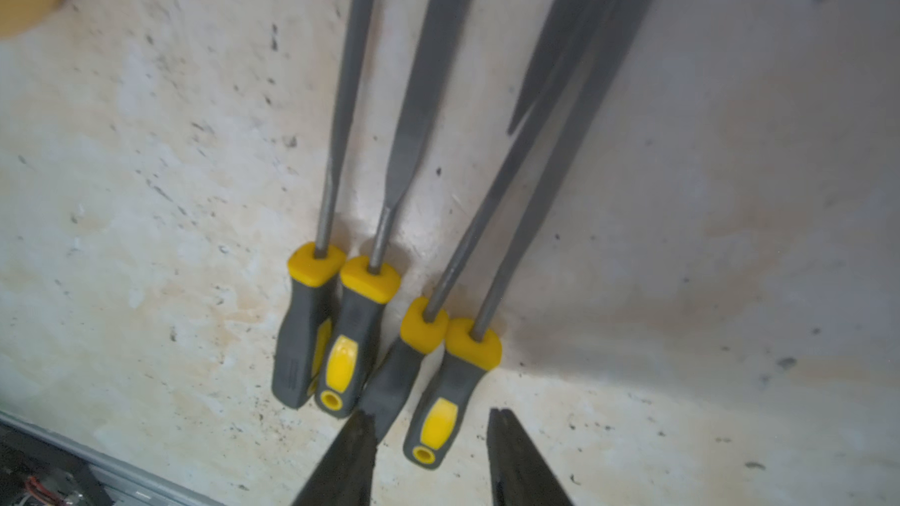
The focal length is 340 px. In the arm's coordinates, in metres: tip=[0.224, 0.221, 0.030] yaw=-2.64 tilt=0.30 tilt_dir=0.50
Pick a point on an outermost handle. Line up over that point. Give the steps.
Outermost handle: at (435, 420)
Spot straight below the gripper: (442, 393)
Offset right in the picture ≈ -0.002 m
Offset up in the picture ≈ -0.010 m
Picture right, in the arm's axes = (cos(yaw), sin(yaw)) = (cos(-2.64), sin(-2.64)) = (-0.877, -0.481)
Picture up, in the arm's axes = (-sin(yaw), cos(yaw)) = (0.481, -0.877)
Move = offset right × picture right + offset up × picture up = -0.002 × (-0.877, -0.481) + (-0.010) × (0.481, -0.877) = (-0.003, 0.010) m
New position = tip + move = (0.224, 0.221) + (-0.003, 0.010) = (0.221, 0.231) m
Length of the move = √((-0.003)² + 0.010²) = 0.010 m
Lined up before the move (within 0.02 m)? 0.010 < 0.02, so yes
